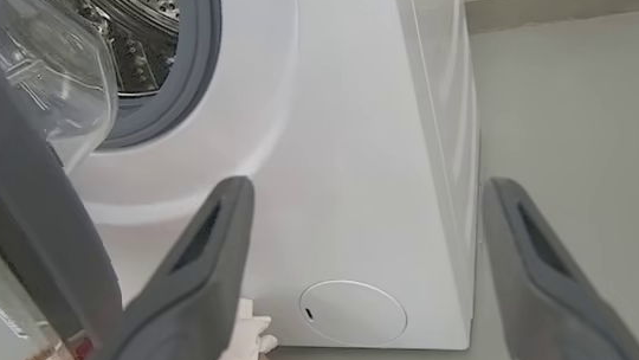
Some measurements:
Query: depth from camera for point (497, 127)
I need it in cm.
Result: 82 centimetres
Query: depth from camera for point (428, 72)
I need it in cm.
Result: 40 centimetres
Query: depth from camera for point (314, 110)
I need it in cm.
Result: 41 centimetres
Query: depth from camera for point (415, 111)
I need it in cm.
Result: 39 centimetres
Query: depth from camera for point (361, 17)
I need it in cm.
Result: 35 centimetres
